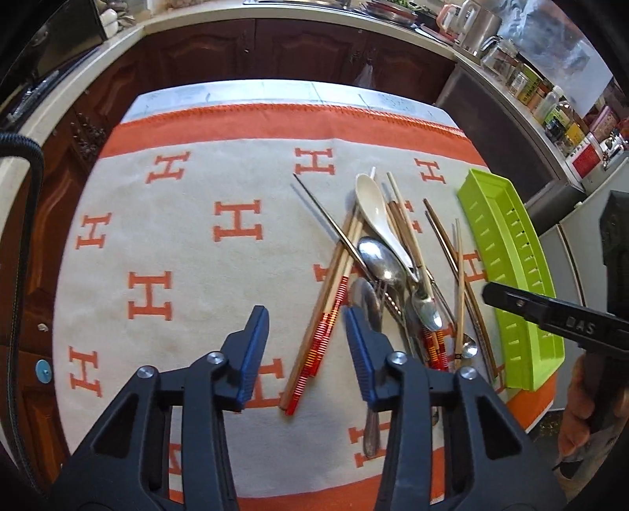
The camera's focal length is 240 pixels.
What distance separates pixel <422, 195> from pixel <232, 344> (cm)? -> 28.4 cm.
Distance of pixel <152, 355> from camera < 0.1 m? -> No.
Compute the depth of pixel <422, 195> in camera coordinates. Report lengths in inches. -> 11.1 in.
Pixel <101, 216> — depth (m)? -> 0.200 m.
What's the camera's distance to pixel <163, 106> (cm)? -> 30.0 cm.
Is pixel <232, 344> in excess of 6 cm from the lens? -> Yes.
